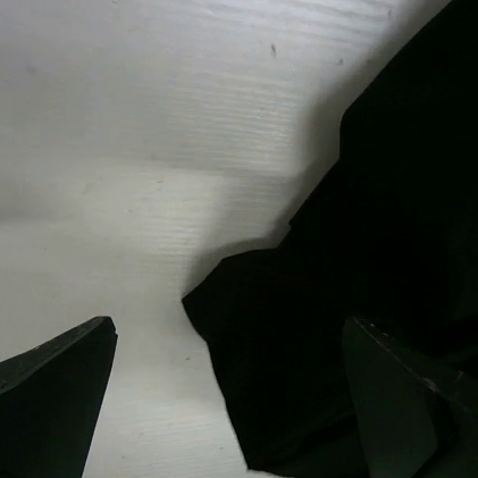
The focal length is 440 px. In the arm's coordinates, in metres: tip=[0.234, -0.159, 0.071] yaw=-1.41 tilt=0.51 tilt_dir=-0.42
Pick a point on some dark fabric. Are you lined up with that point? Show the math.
Dark fabric: at (456, 226)
Going straight down, the gripper lands at: (193, 250)
Offset right in the picture ≈ 0.088 m
Offset up in the picture ≈ 0.024 m
Picture right, in the arm's axes = (cos(yaw), sin(yaw)) = (cos(-1.41), sin(-1.41)) = (0.160, -0.987)
Picture up, in the arm's axes = (-sin(yaw), cos(yaw)) = (0.987, 0.160)
Move = offset right × picture right + offset up × picture up = 0.088 × (0.160, -0.987) + 0.024 × (0.987, 0.160) = (0.038, -0.083) m
New position = tip + move = (0.234, -0.159) + (0.038, -0.083) = (0.272, -0.242) m
Length of the move = √(0.038² + (-0.083)²) = 0.091 m
Lined up (within 0.02 m)? 0.091 ≥ 0.02, so no
